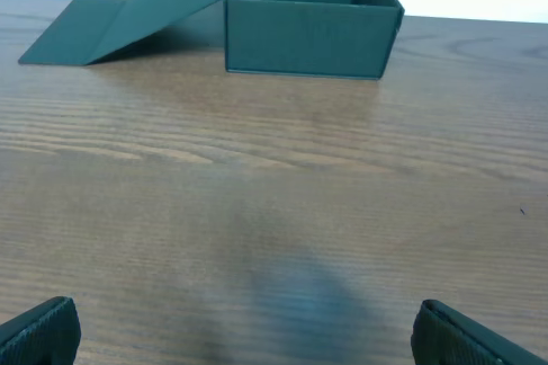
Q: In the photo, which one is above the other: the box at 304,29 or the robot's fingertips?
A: In the photo, the box at 304,29 is above the robot's fingertips.
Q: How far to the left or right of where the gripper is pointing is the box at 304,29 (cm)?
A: I'd say 6.3 cm right.
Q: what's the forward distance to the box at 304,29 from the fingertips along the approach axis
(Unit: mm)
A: The box at 304,29 is 350 mm ahead.
